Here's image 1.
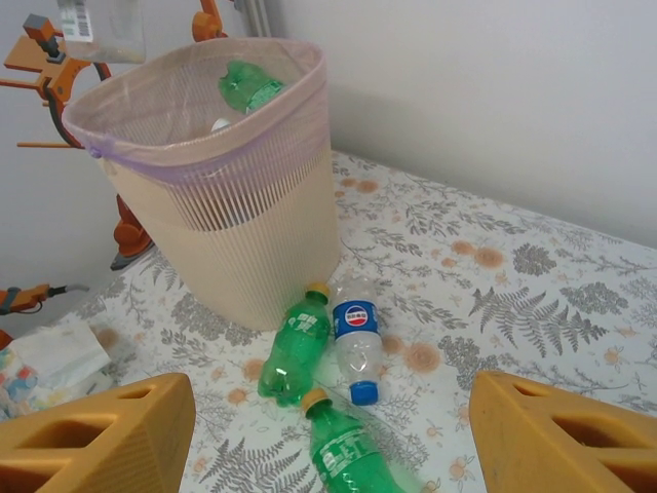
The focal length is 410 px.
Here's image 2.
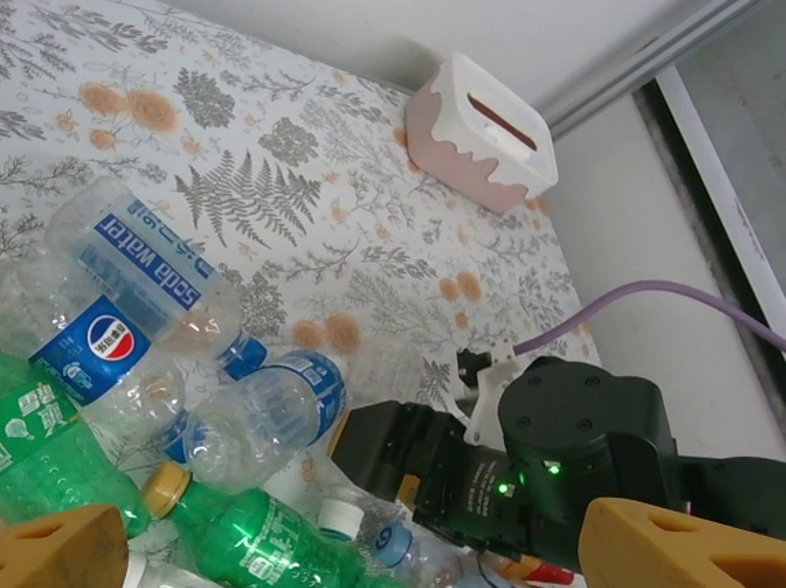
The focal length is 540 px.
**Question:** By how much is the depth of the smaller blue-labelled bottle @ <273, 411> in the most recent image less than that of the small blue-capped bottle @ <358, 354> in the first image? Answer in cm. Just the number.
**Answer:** 10.9

